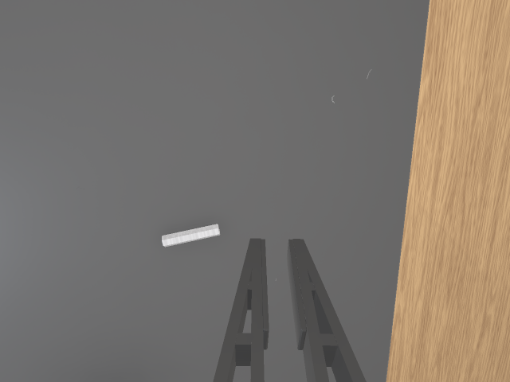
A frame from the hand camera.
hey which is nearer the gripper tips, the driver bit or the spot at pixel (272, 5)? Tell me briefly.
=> The driver bit sits closer.
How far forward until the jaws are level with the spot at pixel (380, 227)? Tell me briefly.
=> That'd be 5.1 cm.
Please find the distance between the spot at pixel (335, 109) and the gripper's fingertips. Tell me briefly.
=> 8.7 cm.
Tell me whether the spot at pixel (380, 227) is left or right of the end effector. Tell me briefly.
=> Right, no doubt.
